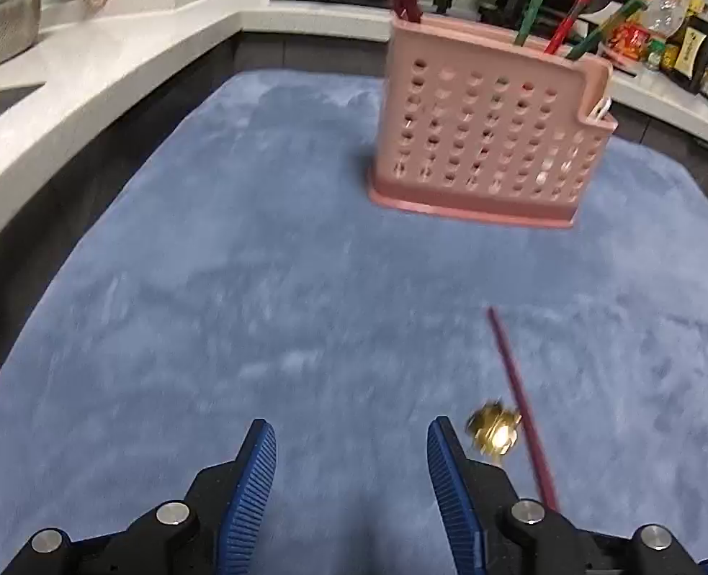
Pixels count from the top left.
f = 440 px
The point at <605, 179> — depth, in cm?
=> 44.5 centimetres
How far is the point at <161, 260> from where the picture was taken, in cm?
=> 28.8 centimetres
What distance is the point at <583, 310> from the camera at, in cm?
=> 29.4 centimetres
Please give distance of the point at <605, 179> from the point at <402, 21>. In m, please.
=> 0.327 metres
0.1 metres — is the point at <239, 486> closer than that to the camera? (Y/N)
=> Y
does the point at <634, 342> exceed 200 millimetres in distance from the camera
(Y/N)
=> Y
